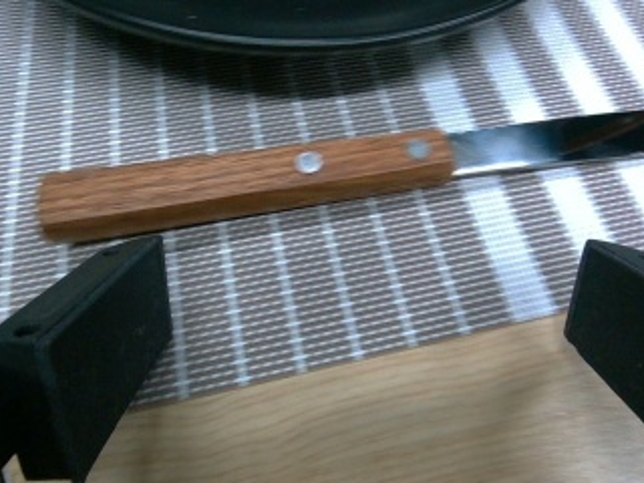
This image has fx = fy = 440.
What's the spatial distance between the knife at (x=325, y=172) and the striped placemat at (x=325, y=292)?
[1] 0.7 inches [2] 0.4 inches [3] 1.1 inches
3
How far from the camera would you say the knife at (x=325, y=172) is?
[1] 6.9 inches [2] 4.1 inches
2
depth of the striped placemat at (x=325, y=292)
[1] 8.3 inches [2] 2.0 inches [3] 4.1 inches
3
